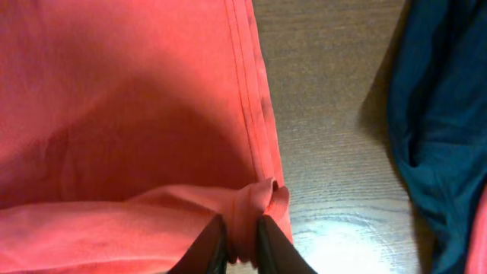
Robot hand: nearer to the orange-red cloth seen at (139,151) or to the navy cloth seen at (437,103)?
1. the navy cloth
2. the orange-red cloth
2.
